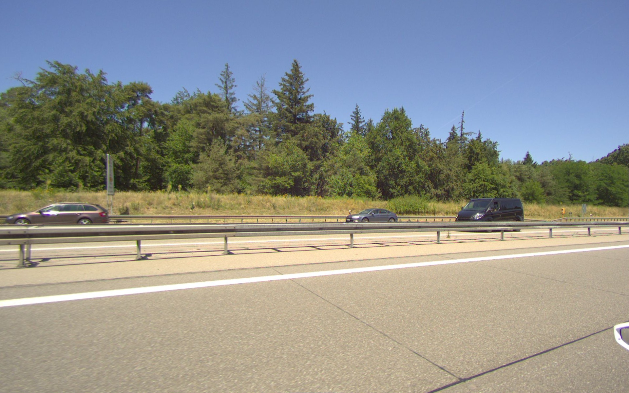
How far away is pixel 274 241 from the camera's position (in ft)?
35.0

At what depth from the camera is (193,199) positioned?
28.4 m

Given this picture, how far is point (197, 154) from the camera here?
44.9 meters

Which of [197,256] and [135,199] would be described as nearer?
[197,256]

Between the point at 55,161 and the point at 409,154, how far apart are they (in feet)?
165

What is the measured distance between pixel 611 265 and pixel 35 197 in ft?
106

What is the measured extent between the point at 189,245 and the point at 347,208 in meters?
26.8

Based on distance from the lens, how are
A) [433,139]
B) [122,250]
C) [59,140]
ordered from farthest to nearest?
[433,139]
[59,140]
[122,250]

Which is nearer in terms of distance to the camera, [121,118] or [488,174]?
[121,118]

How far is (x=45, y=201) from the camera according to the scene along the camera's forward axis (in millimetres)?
23513

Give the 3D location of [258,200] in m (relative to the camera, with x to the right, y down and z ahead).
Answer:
(-5.67, 0.20, 31.26)

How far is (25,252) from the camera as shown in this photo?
302 inches

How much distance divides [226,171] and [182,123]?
8778mm

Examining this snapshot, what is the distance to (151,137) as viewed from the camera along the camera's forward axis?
4143cm

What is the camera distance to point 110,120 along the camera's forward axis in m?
36.6

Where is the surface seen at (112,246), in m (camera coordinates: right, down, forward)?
(-5.66, 1.26, 8.95)

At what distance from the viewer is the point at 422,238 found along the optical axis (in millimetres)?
12499

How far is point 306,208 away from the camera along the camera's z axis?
32989mm

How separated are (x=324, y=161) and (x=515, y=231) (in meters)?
44.0

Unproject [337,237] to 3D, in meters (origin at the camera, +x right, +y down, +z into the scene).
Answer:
(0.79, 1.44, 12.43)

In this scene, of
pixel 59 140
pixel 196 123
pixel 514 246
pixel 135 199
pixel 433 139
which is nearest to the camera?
pixel 514 246

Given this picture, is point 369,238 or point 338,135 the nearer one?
point 369,238

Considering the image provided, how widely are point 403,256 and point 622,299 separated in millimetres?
4121
